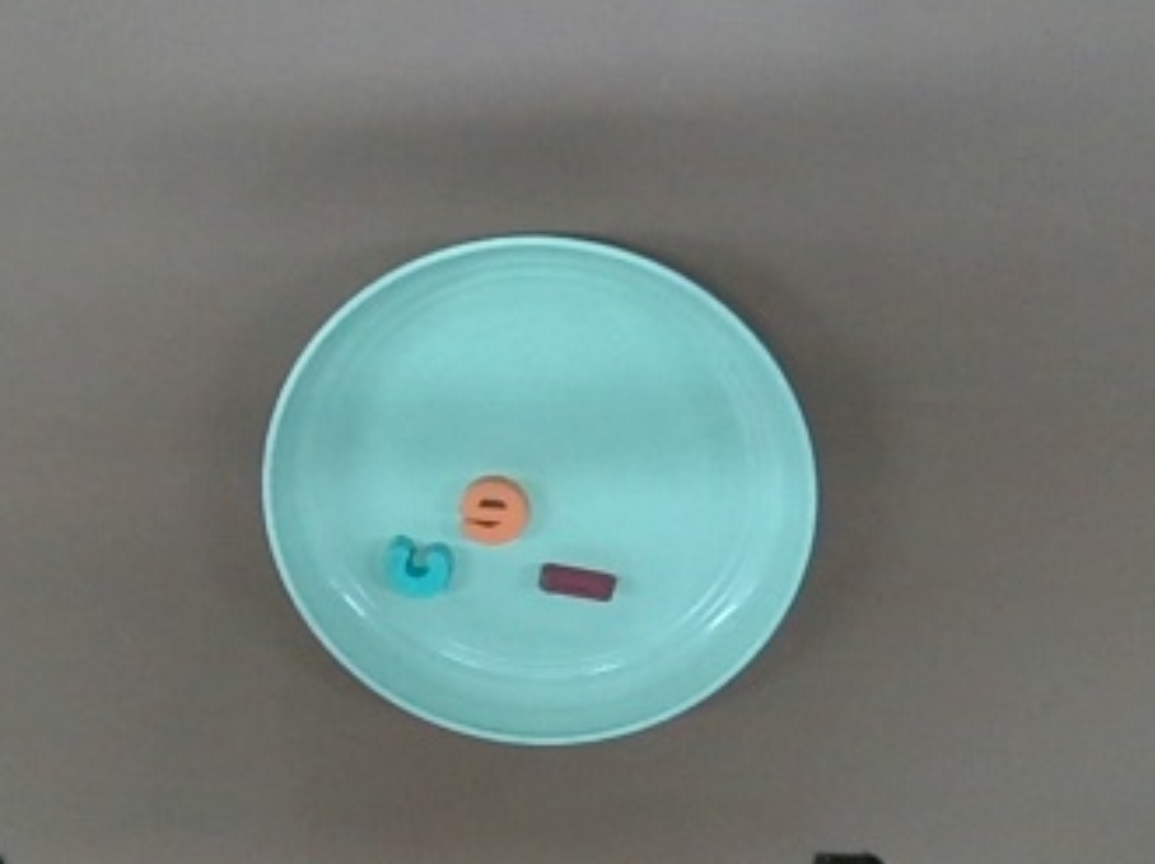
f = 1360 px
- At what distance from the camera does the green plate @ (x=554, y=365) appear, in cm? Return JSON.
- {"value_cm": 48.7}
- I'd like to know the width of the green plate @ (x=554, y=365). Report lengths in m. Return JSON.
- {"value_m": 0.196}
